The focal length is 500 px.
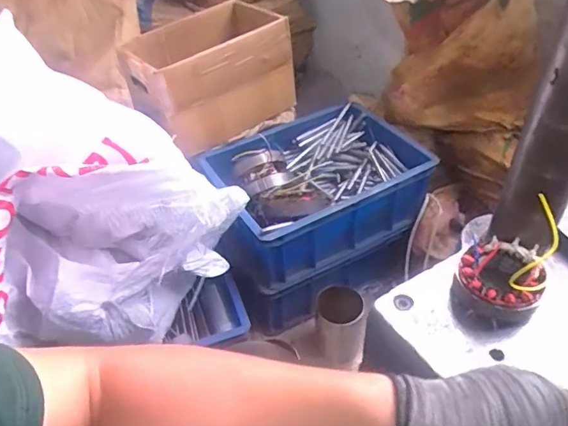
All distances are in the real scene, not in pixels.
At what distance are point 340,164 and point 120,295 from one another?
60.1 centimetres

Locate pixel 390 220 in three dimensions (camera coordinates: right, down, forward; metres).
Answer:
(0.217, 0.016, 1.036)

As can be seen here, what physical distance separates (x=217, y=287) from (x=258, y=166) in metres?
0.246

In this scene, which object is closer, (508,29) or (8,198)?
(8,198)

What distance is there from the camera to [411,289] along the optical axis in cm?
55.9

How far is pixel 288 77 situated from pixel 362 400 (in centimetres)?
88.3

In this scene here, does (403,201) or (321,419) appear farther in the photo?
(403,201)

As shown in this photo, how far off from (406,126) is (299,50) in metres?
0.652

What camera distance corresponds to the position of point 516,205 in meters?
0.538

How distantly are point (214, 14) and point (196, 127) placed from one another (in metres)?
0.247

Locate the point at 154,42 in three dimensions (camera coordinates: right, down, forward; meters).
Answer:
(-0.275, -0.363, 1.064)

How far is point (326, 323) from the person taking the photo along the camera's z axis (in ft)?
3.058

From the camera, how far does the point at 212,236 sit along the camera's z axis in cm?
90.1

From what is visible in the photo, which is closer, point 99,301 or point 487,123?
point 99,301

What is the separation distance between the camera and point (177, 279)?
2.846 ft

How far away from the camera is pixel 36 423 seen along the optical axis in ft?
1.008

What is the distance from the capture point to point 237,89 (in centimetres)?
105.7

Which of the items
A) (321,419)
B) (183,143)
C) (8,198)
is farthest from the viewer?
(183,143)

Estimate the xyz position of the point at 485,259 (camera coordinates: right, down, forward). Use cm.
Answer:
(21.7, 5.0, 54.9)

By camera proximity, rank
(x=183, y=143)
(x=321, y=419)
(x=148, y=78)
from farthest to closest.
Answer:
1. (x=183, y=143)
2. (x=148, y=78)
3. (x=321, y=419)

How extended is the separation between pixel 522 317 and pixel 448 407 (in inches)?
9.22

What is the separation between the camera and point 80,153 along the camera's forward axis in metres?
0.934

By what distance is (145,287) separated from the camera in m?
0.695
